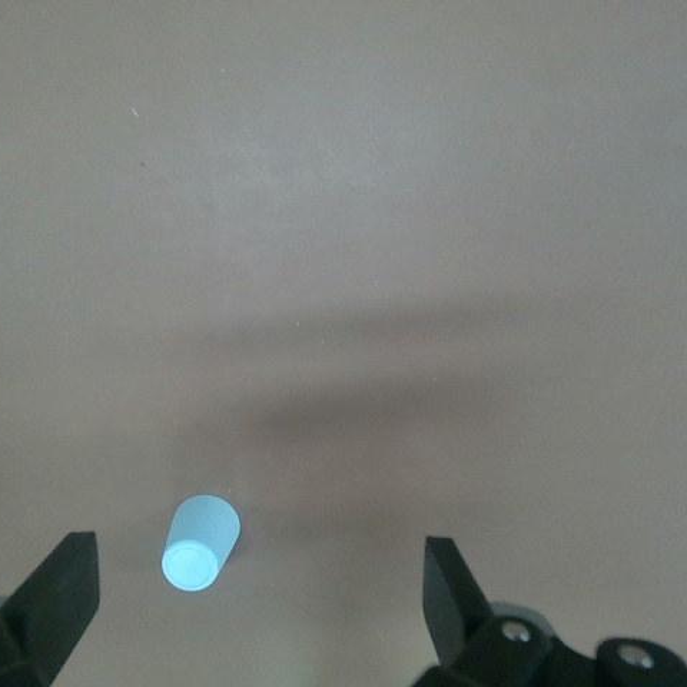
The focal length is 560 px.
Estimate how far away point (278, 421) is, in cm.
59.9
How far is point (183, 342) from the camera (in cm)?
58.4
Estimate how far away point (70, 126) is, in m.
0.542
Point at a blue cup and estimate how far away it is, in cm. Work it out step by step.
Location: (205, 528)
Endpoints: (184, 590), (216, 496)
Size in pixels = sqrt((216 - 184)^2 + (590 - 496)^2) = 99 px
Real size: about 10.2 cm
Distance from the camera = focal length * real size / size in pixels = 560 * 10.2 / 99 = 57.7 cm
